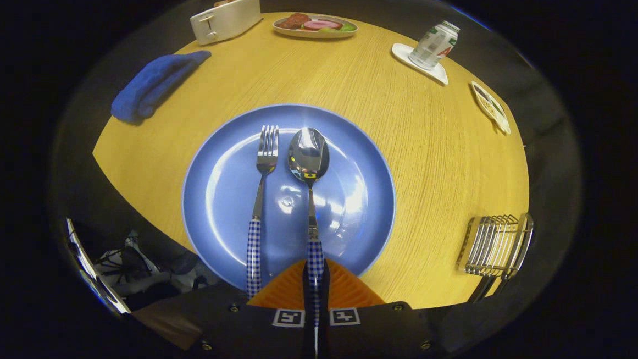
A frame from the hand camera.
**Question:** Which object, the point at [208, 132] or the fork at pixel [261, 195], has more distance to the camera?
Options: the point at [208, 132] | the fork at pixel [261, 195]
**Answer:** the point at [208, 132]

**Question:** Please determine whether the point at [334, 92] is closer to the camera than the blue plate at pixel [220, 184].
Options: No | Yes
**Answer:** No

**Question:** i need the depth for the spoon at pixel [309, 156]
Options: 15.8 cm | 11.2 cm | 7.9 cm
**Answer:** 15.8 cm

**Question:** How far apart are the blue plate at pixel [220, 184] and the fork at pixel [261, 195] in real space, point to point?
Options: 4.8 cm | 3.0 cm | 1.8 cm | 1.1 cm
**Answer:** 4.8 cm

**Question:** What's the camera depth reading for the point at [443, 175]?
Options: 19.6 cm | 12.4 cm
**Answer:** 19.6 cm

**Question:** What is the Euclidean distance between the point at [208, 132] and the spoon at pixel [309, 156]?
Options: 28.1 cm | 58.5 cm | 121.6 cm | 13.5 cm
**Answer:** 13.5 cm

